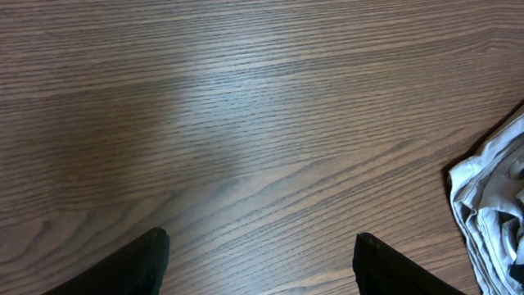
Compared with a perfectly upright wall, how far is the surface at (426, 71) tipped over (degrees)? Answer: About 90 degrees
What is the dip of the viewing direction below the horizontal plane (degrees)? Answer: About 73 degrees
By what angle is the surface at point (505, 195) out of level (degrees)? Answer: About 62 degrees
